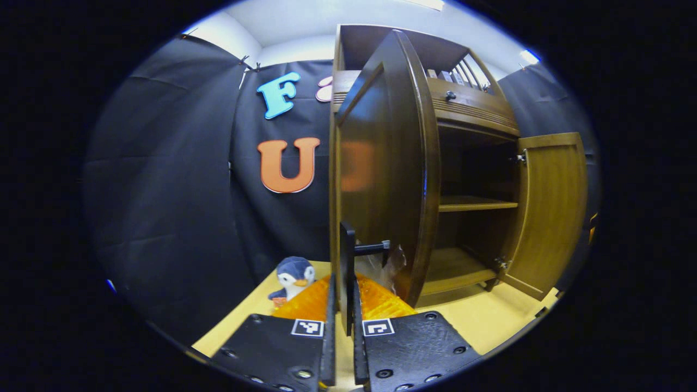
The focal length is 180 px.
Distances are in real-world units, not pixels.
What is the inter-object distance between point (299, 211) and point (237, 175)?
0.385 metres

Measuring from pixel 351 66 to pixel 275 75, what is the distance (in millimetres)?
458

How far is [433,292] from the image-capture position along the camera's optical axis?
36.7 centimetres

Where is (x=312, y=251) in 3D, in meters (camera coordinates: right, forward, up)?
(-0.164, 0.798, -0.295)

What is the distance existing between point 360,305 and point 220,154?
0.860 meters

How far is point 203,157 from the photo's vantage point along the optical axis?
0.547m

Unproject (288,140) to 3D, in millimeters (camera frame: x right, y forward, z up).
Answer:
(-276, 759, 315)

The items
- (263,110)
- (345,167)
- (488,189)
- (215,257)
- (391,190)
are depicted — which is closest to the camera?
(391,190)

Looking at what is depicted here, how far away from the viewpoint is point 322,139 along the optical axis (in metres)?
0.762

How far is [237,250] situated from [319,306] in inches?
33.02

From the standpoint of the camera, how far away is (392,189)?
0.146m

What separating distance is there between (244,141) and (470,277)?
1137 mm

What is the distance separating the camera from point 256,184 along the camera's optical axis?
758 mm

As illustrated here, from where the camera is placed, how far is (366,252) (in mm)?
132

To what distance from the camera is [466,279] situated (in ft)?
1.274

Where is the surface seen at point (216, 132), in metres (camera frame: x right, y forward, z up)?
(-0.601, 0.588, 0.346)

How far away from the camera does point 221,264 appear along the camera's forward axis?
0.609 m

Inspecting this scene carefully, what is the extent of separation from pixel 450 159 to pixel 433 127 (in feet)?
2.292

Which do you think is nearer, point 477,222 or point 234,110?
point 477,222

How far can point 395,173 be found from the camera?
0.140m

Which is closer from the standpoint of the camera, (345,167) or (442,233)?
(345,167)

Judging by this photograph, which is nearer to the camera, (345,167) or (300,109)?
(345,167)

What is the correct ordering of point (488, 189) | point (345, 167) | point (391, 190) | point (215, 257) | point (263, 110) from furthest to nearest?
point (263, 110) > point (215, 257) > point (488, 189) > point (345, 167) > point (391, 190)
